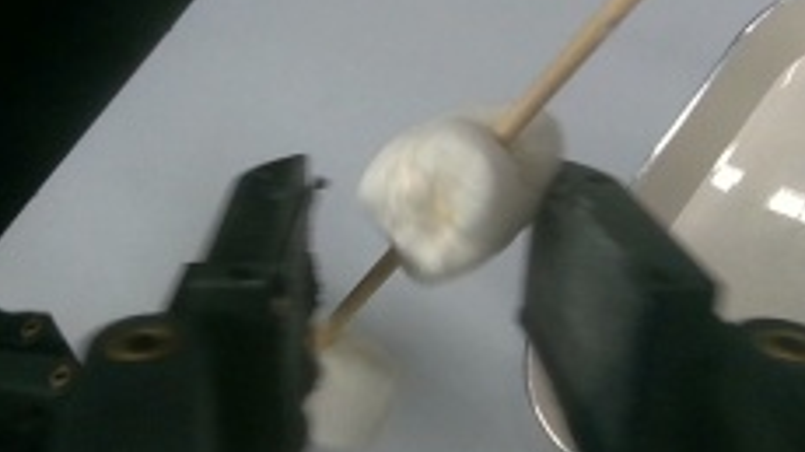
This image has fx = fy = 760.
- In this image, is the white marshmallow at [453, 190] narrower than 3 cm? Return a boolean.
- true
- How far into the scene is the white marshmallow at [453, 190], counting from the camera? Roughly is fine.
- approximately 10 cm
